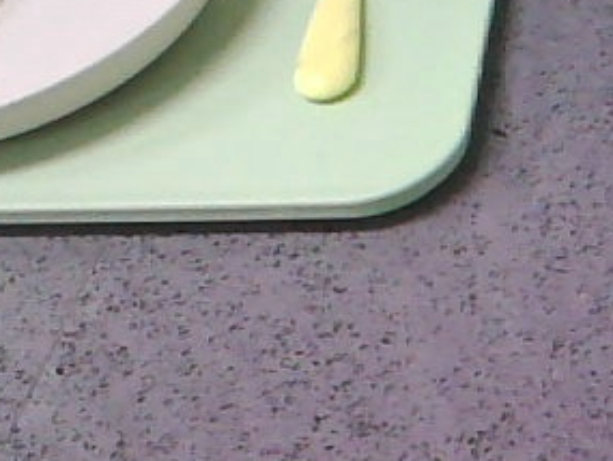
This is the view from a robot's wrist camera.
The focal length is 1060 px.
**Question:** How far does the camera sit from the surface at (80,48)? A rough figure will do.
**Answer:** around 424 millimetres

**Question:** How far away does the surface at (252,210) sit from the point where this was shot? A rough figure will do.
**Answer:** around 322 millimetres

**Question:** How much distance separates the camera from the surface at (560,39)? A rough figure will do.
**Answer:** around 363 millimetres

